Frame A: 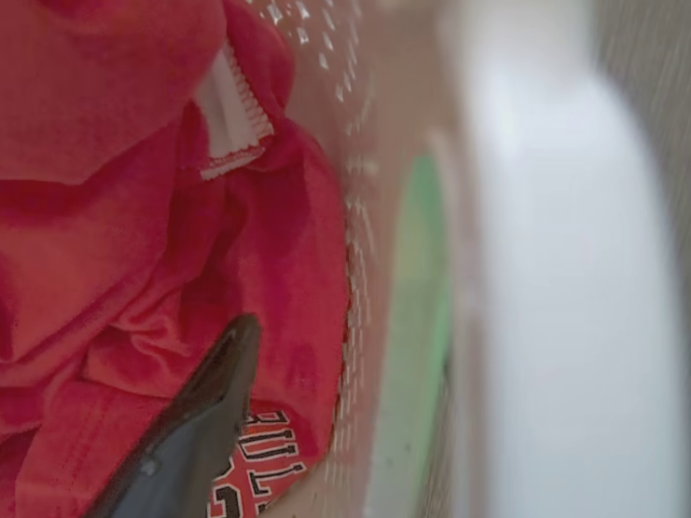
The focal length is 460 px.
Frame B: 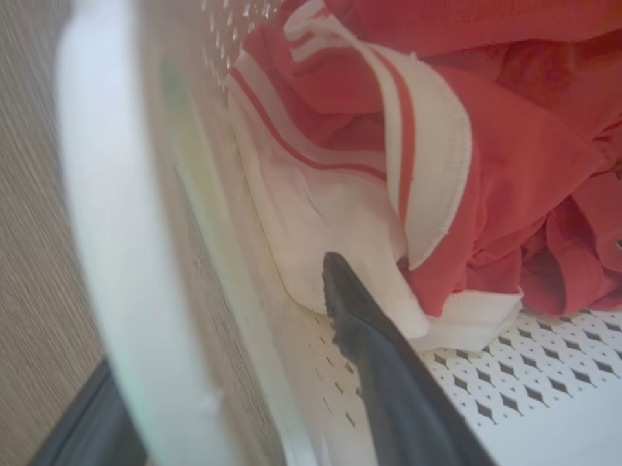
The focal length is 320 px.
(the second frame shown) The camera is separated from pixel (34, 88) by 7 inches.
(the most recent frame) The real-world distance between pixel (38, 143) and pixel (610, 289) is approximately 13 inches.
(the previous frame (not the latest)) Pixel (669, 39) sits 6 inches from the camera.
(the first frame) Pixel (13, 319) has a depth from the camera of 5 inches.
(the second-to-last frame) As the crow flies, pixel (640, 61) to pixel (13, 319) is 9 inches.
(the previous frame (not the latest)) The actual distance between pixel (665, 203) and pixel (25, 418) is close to 10 inches.
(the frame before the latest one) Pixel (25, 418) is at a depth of 6 inches.
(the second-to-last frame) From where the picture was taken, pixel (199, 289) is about 6 inches away.
